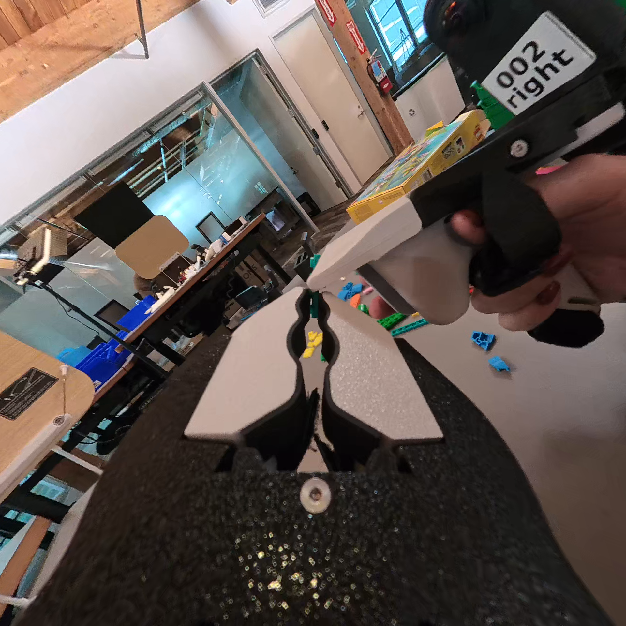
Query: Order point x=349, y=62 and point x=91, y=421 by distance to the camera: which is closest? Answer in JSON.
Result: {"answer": "point x=91, y=421"}
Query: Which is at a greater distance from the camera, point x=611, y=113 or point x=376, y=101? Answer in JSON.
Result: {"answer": "point x=376, y=101"}
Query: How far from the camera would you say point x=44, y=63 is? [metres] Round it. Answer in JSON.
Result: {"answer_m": 2.7}
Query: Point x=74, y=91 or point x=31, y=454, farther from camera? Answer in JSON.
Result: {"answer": "point x=74, y=91"}
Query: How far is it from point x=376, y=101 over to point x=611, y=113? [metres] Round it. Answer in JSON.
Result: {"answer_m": 3.9}
